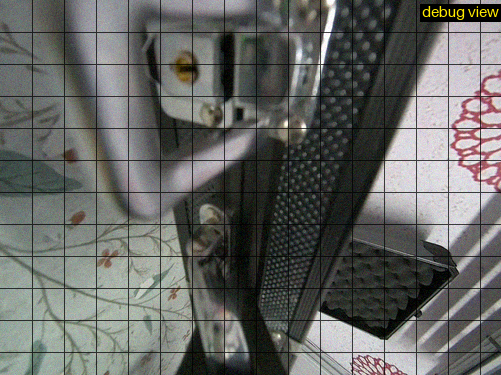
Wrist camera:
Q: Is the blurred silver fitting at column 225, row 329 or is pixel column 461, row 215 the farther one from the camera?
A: Pixel column 461, row 215, it's more distant.
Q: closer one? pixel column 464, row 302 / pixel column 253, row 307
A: Pixel column 253, row 307.
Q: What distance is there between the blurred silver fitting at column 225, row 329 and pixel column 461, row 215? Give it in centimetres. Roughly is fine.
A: Roughly 52 cm in a straight line.
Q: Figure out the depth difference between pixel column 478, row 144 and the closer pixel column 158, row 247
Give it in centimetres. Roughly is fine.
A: My estimate is 21 cm.
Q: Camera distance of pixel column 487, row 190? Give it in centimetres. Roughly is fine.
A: Estimated at 38 cm.
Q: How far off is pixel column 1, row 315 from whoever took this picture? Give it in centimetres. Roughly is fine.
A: 8 cm.
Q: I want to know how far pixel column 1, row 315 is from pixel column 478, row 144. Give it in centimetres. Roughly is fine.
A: I get 54 cm.
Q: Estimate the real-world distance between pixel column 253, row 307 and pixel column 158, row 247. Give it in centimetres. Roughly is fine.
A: Straight line: 9 cm.
